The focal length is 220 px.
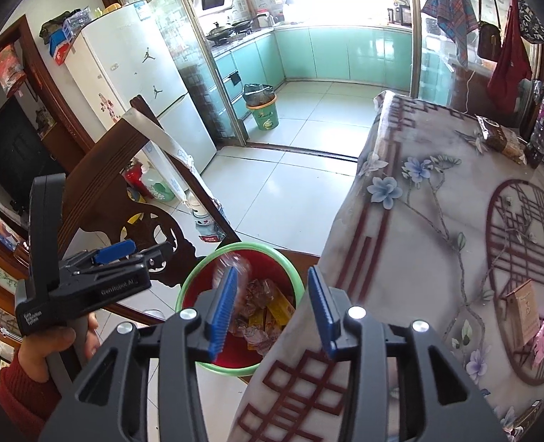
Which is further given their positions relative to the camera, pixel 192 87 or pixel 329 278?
pixel 192 87

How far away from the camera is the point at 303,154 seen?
1528 mm

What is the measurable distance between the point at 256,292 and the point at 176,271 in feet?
0.69

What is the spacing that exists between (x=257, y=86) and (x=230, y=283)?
6.183 ft

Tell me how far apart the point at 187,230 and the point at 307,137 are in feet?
3.74

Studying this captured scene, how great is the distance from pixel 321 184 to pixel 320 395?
1250 millimetres

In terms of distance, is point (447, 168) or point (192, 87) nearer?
point (447, 168)

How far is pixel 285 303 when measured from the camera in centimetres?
48.0

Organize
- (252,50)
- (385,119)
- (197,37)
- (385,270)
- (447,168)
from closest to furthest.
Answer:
1. (385,270)
2. (447,168)
3. (385,119)
4. (197,37)
5. (252,50)

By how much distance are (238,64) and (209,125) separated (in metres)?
0.67

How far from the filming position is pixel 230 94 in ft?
5.65

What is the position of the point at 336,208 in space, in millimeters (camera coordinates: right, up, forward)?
(365, 71, 1212)

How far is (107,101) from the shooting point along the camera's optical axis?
95.2 centimetres

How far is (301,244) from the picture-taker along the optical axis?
114.2 cm

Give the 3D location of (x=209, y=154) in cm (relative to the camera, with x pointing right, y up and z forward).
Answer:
(-51.9, 55.4, 172.6)

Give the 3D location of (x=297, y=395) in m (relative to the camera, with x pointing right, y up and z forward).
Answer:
(0.028, -0.201, 0.193)

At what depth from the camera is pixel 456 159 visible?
0.31 m

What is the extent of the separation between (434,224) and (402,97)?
41.1 centimetres

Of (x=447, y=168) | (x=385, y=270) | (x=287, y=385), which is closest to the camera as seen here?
(x=287, y=385)

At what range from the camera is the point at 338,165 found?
138.9 cm

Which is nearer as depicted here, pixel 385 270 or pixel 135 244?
pixel 385 270

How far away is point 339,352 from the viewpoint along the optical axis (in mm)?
65

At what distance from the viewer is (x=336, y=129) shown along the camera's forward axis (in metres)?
1.61
